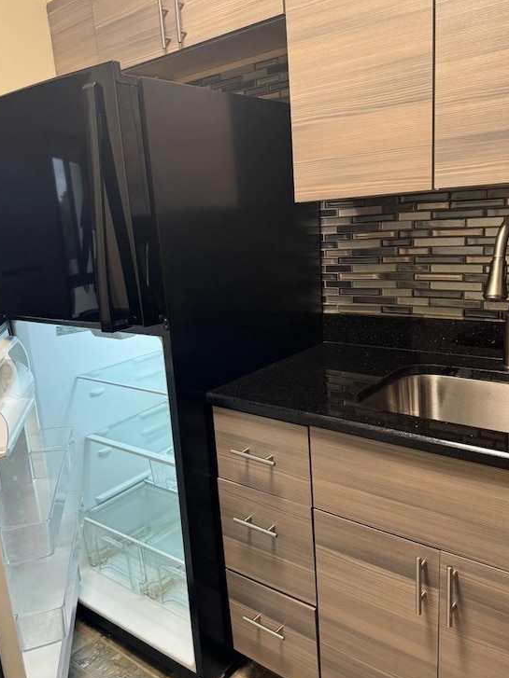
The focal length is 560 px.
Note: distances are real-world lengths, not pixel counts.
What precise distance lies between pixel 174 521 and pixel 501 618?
1.16 m

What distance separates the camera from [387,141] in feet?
4.15

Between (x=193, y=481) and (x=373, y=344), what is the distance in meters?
0.69

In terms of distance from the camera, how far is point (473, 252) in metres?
1.53

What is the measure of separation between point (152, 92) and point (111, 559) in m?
1.59

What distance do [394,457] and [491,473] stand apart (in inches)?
7.4

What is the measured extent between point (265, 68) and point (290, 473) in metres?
1.25

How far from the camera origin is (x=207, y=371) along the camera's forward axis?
1.43 meters

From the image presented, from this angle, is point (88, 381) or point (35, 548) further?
point (88, 381)

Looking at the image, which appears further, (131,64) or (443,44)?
(131,64)

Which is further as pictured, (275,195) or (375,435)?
(275,195)

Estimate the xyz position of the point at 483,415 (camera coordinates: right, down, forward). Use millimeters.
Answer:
(572, 192, 1410)

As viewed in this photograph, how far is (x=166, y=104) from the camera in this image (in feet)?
4.17

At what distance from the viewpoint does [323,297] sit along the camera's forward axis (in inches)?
72.0

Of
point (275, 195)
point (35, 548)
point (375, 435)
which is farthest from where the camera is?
point (275, 195)

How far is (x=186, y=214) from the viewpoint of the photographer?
1.34m

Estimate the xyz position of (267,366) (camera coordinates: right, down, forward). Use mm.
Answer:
(37, 78, 1605)

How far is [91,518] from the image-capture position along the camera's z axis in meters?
1.98

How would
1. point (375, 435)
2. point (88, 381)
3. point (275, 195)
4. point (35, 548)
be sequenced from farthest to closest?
point (88, 381) → point (275, 195) → point (35, 548) → point (375, 435)

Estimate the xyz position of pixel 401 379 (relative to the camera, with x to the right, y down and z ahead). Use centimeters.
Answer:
(39, 11, 148)

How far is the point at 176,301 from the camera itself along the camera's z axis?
133cm

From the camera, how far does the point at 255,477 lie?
4.58 feet

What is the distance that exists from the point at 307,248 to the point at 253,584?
3.23ft
